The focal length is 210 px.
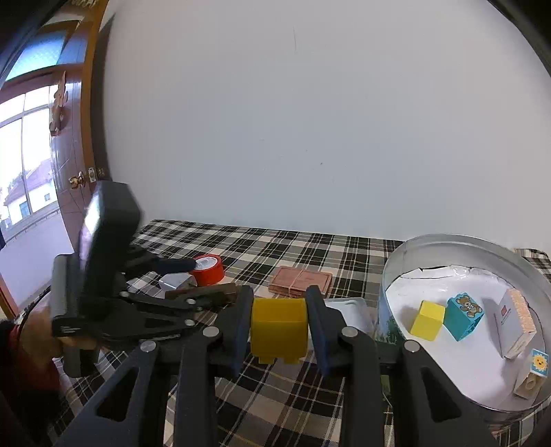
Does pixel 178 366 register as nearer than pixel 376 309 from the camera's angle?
Yes

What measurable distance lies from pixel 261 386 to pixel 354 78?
1.404 ft

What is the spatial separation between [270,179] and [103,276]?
34.7 cm

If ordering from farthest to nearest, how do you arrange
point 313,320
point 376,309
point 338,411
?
point 376,309 > point 338,411 > point 313,320

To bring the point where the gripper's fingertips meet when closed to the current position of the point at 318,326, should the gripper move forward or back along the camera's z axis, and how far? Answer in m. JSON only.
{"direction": "back", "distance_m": 0.045}

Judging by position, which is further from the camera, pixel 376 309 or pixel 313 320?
pixel 376 309

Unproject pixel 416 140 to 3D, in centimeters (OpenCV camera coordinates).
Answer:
(22.9, -15.9, 26.5)

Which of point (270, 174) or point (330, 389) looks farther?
point (270, 174)

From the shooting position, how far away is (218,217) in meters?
0.49

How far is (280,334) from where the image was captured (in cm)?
9.8

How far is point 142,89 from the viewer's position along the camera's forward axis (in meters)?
0.41

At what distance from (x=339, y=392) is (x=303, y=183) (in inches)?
13.22

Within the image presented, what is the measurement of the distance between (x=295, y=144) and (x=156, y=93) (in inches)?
16.93

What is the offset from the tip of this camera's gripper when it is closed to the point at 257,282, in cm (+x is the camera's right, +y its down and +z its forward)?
(-2.8, 2.6, 15.2)

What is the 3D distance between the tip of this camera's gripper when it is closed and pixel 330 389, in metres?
0.10

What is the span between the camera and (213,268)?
28.1 centimetres

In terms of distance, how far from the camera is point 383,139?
0.29 meters

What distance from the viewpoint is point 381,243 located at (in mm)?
345

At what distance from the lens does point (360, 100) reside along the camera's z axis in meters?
0.27

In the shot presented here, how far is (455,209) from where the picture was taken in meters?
0.28

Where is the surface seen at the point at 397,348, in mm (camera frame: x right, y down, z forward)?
(48, 45, 66)

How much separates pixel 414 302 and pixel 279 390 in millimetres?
176

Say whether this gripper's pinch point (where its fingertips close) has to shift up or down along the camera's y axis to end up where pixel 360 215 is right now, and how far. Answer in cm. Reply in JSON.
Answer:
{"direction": "up", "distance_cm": 7.6}

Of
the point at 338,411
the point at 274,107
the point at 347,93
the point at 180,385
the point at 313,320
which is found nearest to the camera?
the point at 180,385

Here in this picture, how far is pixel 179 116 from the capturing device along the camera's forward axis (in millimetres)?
414

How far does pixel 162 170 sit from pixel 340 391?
0.61 metres

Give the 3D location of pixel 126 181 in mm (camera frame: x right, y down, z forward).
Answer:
(-541, -199, 596)
